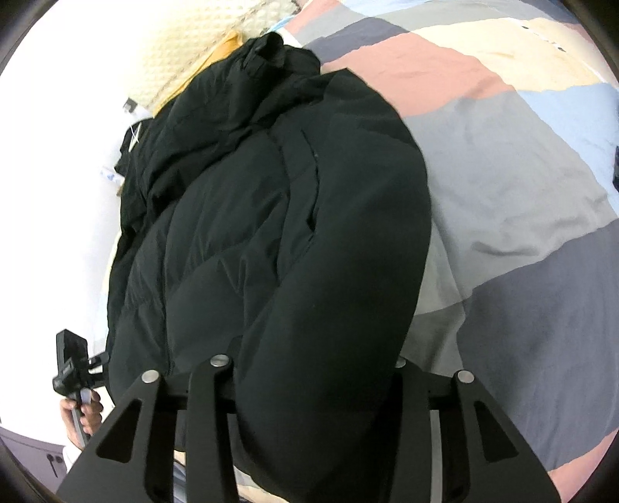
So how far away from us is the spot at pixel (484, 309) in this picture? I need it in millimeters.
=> 112 mm
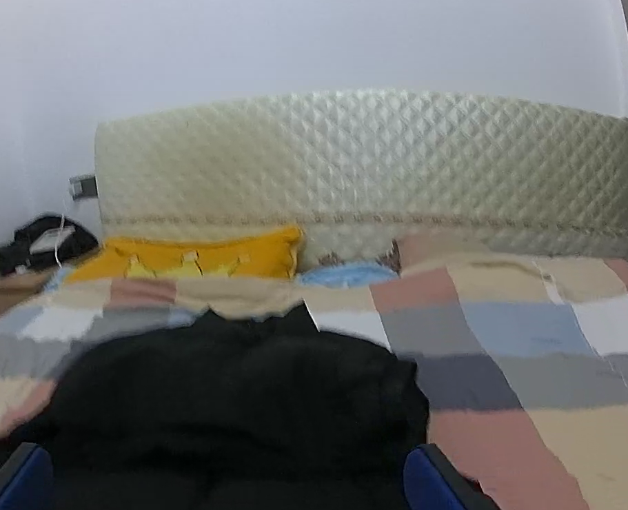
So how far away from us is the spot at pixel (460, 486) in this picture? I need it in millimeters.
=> 90 mm
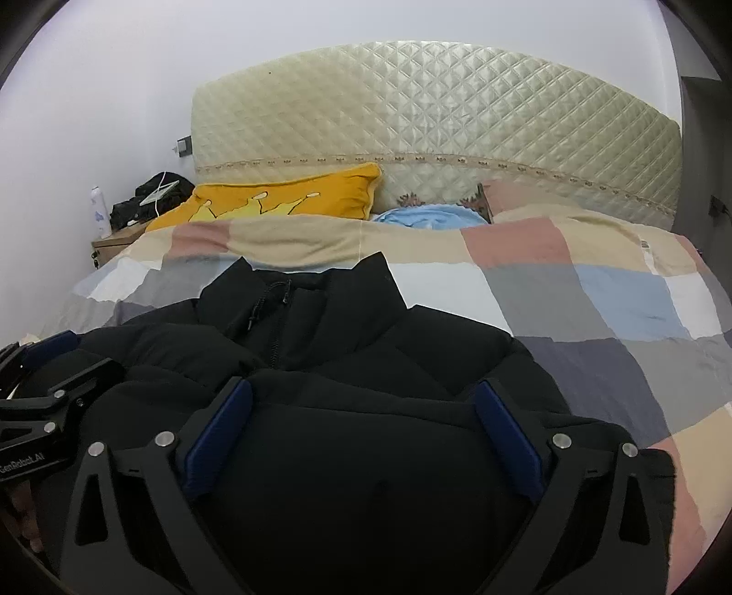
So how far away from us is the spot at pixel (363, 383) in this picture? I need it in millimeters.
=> 186 mm
